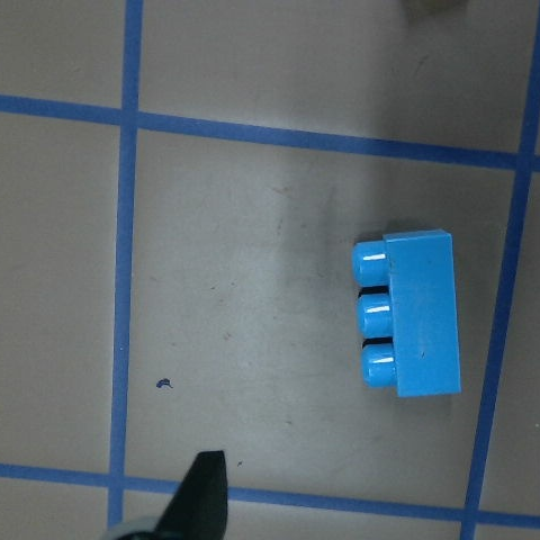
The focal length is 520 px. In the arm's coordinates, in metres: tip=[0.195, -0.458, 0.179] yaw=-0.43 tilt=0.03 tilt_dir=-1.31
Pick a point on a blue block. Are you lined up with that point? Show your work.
Blue block: pixel (411, 263)
Going straight down, the gripper lands at: (365, 334)
Error right in the image ~ 0.026 m
Error up in the image ~ 0.043 m
Image right, in the arm's axes = (cos(yaw), sin(yaw)) = (cos(-0.43), sin(-0.43)) = (0.909, -0.417)
Image up, in the arm's axes = (-sin(yaw), cos(yaw)) = (0.417, 0.909)
Move = error right * image right + error up * image up = 0.026 * (0.909, -0.417) + 0.043 * (0.417, 0.909) = (0.042, 0.028) m
Target = tip + move = (0.195, -0.458) + (0.042, 0.028) = (0.237, -0.430) m
Length of the move = sqrt(0.042**2 + 0.028**2) = 0.050 m
Lined up (within 0.02 m)? 0.050 >= 0.02, so no
